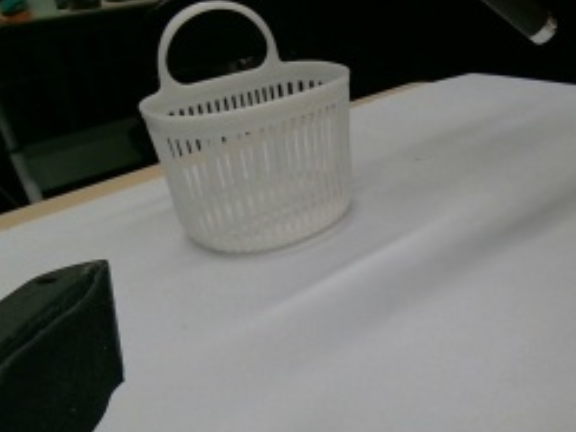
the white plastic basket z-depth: 11.9 inches
